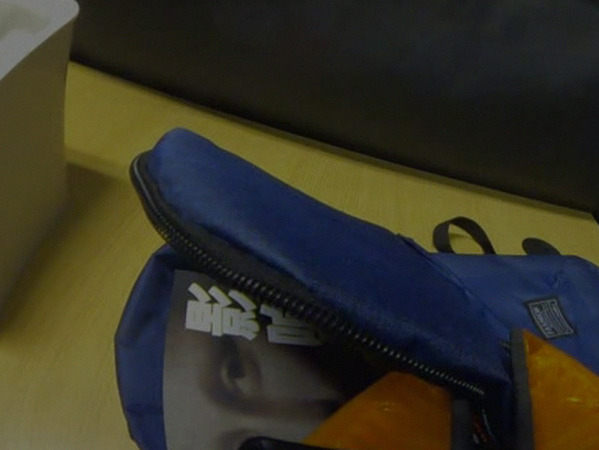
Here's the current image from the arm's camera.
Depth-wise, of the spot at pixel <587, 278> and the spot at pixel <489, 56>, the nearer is the spot at pixel <587, 278>.
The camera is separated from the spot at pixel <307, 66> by 53 centimeters.
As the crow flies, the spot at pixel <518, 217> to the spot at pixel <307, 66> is 36 centimeters.
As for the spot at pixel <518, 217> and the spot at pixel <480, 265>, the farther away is the spot at pixel <518, 217>.
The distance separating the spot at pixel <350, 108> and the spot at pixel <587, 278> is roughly 36 centimeters.
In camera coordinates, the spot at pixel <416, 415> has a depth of 10 centimeters.
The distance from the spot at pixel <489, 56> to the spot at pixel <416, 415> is 50 centimeters.
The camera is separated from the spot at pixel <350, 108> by 55 centimeters.
